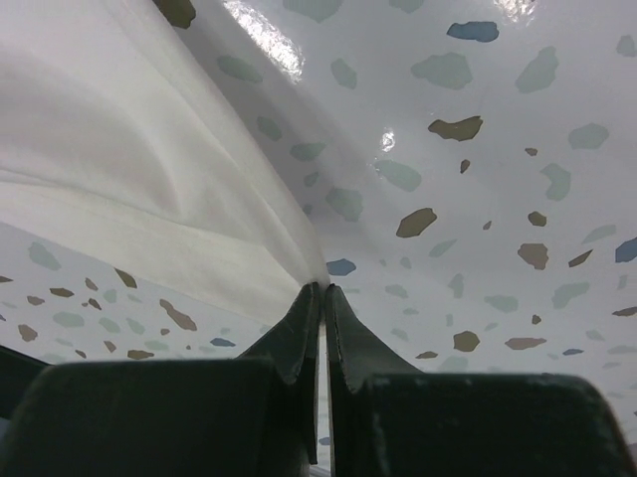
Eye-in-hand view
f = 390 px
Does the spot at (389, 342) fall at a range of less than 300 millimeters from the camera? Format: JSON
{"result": true}
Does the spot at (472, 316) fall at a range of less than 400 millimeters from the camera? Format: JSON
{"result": true}
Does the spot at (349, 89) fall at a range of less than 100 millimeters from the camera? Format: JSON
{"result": false}
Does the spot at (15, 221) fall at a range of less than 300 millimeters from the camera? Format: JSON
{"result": true}
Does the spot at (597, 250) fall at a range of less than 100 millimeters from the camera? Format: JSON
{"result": false}
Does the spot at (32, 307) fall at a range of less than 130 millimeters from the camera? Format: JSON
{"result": false}
